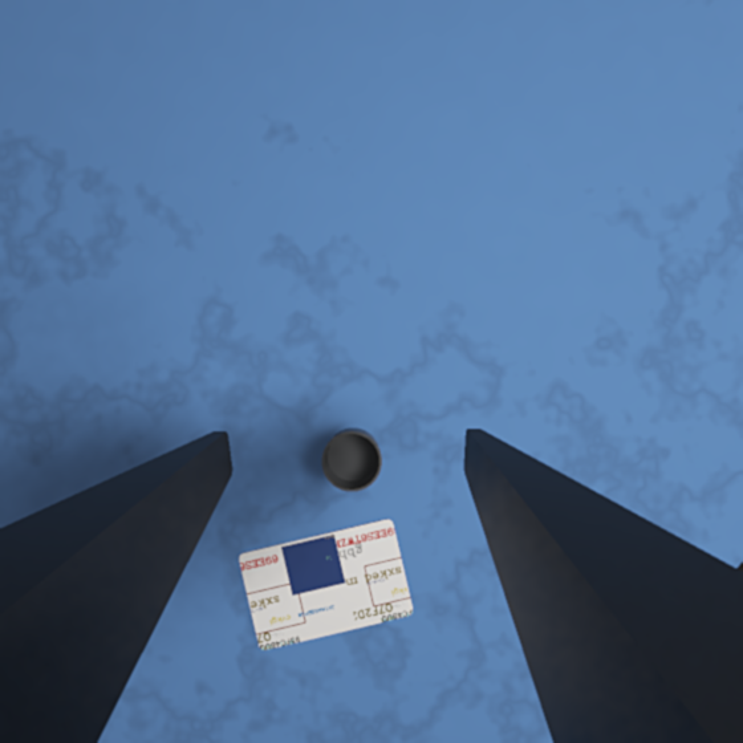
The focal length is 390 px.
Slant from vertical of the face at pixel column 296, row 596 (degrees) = 90
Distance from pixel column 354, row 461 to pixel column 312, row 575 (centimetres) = 7
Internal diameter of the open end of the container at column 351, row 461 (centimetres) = 3
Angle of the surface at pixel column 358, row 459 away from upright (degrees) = 90
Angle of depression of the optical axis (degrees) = 89
